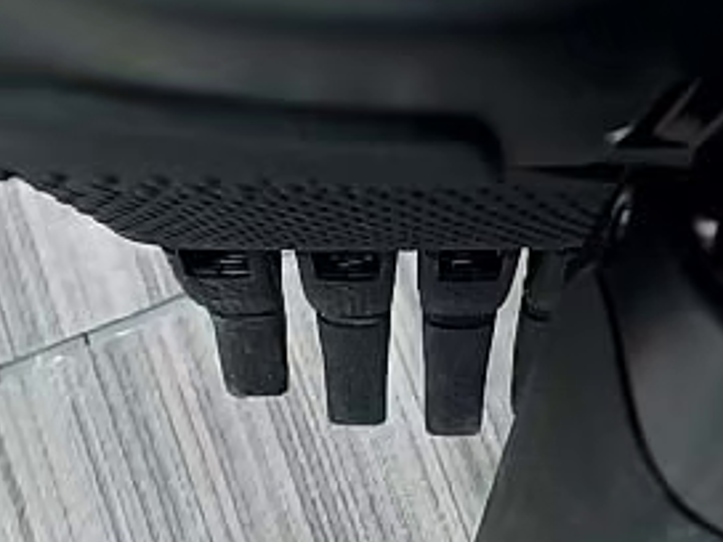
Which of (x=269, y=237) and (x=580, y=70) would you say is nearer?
(x=580, y=70)

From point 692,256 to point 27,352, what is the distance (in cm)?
68.5

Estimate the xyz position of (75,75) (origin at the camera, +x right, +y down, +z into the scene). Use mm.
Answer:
(-21, -14, 66)

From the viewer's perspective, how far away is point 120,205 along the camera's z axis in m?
0.085

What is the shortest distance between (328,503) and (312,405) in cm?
7.7

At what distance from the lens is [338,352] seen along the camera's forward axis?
17.1cm

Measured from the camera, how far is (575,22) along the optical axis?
0.187 ft

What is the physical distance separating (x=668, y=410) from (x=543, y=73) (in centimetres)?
2.7

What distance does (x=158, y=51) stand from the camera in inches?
2.47

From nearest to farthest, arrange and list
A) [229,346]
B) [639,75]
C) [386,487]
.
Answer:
[639,75], [229,346], [386,487]

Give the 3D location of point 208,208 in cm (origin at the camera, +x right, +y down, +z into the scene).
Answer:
(-1.5, -0.6, 8.5)

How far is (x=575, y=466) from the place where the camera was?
6.6cm

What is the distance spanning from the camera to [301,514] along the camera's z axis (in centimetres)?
60.1

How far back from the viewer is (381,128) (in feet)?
0.220

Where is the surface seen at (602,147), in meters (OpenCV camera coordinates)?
(0.019, -0.010, 0.065)

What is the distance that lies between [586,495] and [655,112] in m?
0.031

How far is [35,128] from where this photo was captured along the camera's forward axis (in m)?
0.072

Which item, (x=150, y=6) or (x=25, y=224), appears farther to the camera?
(x=25, y=224)

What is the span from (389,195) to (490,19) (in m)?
0.024

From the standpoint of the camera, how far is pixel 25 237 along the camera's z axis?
0.702 metres

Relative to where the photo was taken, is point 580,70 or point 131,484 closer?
point 580,70

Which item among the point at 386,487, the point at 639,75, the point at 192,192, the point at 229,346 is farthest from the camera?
the point at 386,487
